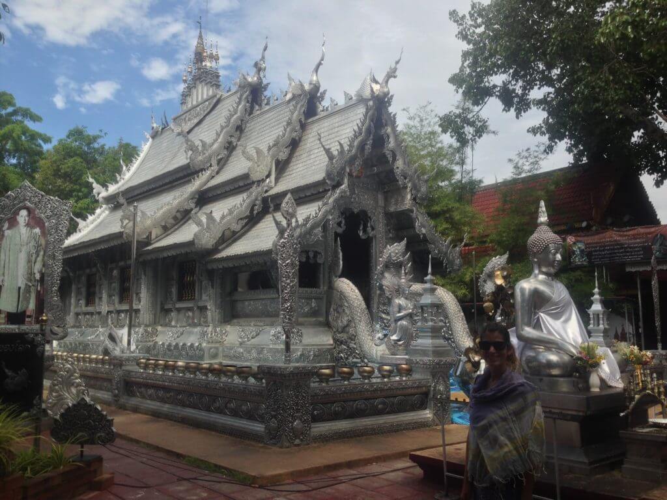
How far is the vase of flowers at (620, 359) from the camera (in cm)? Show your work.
Edge pixels: (621, 341), (621, 373)
Actual size ≈ 29.6 cm
Apparent size = 373 − 341 = 32 px
Focal length ≈ 600 px
Depth = focal length × actual size ÷ apparent size = 600 × 29.6 ÷ 32 = 555.0 cm
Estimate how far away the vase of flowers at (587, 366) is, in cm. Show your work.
Edge pixels: (593, 342), (589, 389)
Actual size ≈ 36.6 cm
Apparent size = √((593 − 589)² + (389 − 342)²) = 47 px
Depth = focal length × actual size ÷ apparent size = 600 × 36.6 ÷ 47 = 467.2 cm
